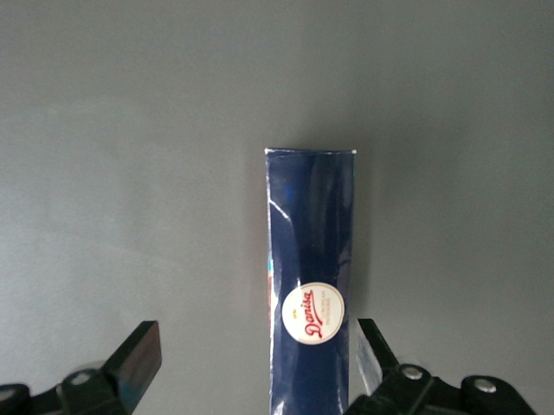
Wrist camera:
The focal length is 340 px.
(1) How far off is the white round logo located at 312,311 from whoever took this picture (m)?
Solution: 0.165 m
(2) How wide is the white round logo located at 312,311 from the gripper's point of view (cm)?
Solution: 3.1 cm
